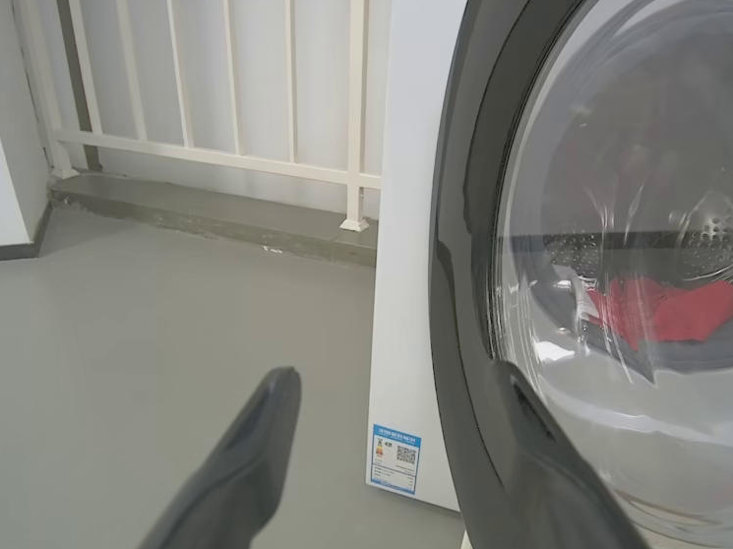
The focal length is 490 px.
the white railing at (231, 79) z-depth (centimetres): 113
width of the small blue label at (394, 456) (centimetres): 6
